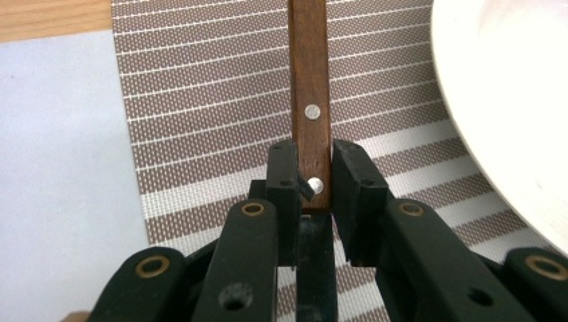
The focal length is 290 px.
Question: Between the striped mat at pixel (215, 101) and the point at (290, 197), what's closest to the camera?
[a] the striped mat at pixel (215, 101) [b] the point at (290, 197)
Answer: b

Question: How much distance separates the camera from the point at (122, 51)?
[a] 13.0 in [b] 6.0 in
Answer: b

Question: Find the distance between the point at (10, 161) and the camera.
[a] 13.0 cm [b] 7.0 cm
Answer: a

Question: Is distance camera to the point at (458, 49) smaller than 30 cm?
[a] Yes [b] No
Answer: a

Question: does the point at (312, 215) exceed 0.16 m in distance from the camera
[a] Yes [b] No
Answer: b

